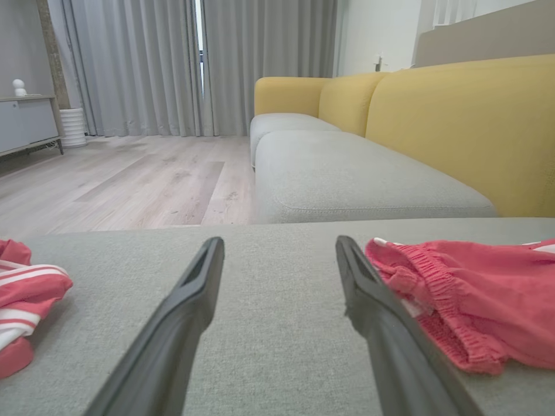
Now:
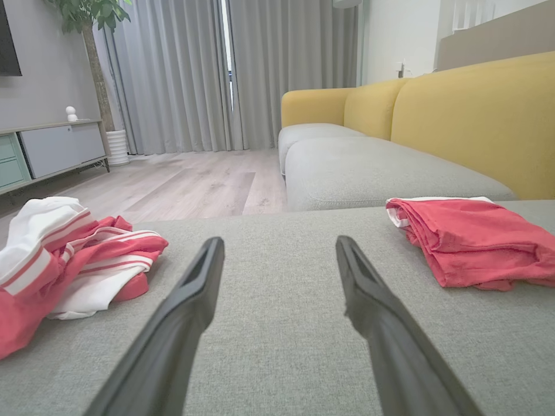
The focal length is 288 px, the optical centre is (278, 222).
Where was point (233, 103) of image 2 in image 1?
[204, 86]
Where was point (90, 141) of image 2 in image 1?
[40, 119]
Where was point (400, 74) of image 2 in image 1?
[377, 67]
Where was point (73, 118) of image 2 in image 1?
[21, 93]
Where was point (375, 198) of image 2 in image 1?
[350, 207]
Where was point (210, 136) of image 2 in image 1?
[177, 120]
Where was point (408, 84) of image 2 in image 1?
[386, 78]
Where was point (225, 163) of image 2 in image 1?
[192, 150]
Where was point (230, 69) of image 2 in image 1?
[201, 49]
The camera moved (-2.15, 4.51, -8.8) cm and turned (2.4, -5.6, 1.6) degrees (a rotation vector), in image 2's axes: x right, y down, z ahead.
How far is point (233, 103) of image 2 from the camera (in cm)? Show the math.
In image 1: (204, 86)
Lens distortion: small
With the camera's turn undone = (204, 86) rotated by (-2.4, 5.6, -1.6) degrees = (231, 105)
Parallax in x = 231 - 233 = -2 px, too small to triangulate
Depth by eye ≈ 352.2 cm
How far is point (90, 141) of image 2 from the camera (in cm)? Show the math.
In image 1: (40, 119)
Lens distortion: too large to triangulate
Depth by eye ≈ 246.7 cm
